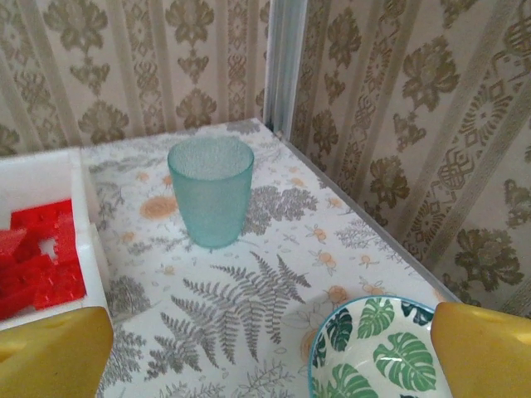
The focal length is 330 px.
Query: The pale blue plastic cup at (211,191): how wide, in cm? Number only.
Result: 6.7
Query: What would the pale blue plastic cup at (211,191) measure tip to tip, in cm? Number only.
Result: 11.1
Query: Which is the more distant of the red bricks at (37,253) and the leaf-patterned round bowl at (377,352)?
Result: red bricks
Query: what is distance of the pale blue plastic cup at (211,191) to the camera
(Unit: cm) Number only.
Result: 27.1
